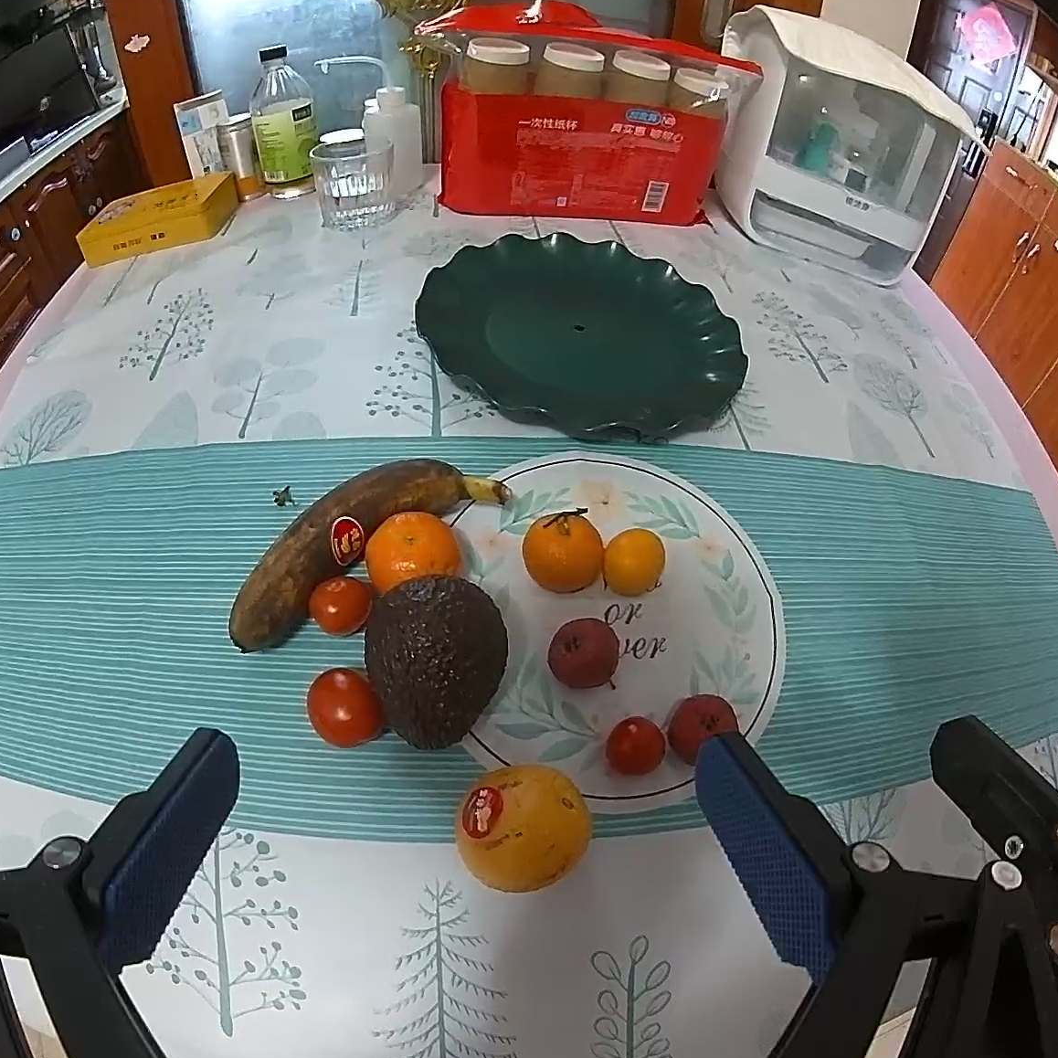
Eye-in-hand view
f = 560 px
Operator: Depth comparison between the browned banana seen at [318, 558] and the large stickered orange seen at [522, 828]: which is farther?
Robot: My answer is the browned banana.
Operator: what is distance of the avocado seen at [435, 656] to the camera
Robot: Estimated at 21.9 cm.
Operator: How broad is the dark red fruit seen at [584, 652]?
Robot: Close to 3.3 cm.
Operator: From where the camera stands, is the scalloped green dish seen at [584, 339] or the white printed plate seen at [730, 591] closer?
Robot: Pretty sure it's the white printed plate.
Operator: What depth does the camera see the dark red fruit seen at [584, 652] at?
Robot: It's 24.7 cm away.
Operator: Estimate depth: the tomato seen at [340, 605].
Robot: Maybe 26.1 cm.
